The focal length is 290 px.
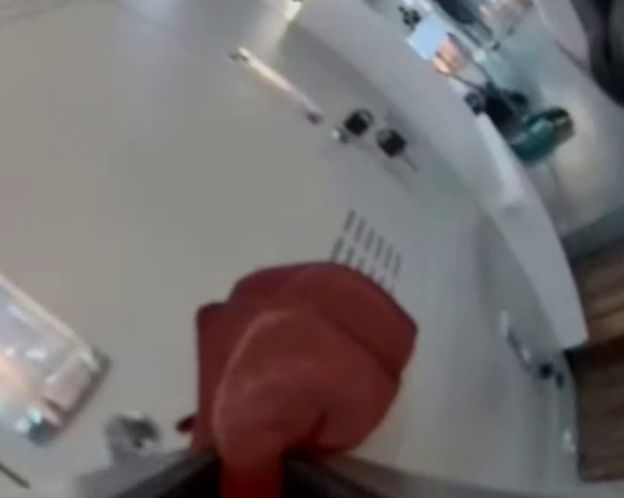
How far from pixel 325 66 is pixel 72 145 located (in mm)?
353

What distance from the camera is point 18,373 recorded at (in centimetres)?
6.2

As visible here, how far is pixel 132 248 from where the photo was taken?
11.3 cm

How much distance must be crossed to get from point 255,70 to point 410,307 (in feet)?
0.829

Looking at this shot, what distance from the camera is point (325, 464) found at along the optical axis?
0.074m

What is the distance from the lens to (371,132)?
1.143ft

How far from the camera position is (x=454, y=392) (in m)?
0.220

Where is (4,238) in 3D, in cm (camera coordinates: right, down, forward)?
(-12.1, -1.1, 7.9)

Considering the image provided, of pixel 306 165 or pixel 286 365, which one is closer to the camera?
pixel 286 365

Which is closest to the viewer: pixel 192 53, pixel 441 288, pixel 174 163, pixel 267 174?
pixel 174 163

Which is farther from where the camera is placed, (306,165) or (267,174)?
(306,165)

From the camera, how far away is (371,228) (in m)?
0.240

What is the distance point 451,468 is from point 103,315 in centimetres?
25.5

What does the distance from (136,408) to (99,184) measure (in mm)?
105

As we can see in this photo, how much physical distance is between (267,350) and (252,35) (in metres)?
0.357

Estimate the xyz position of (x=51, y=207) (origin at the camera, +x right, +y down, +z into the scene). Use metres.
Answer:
(-0.111, -0.024, 0.097)

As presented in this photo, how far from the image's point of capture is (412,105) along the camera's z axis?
1.724ft

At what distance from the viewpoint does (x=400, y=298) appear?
22.2cm

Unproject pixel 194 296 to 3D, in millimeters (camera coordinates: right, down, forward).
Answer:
(-52, 20, 121)

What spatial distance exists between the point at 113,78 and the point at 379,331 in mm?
219

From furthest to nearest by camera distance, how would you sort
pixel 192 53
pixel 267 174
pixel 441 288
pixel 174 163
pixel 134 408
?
pixel 441 288
pixel 192 53
pixel 267 174
pixel 174 163
pixel 134 408

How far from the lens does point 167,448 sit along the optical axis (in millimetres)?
83

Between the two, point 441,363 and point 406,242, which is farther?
point 406,242
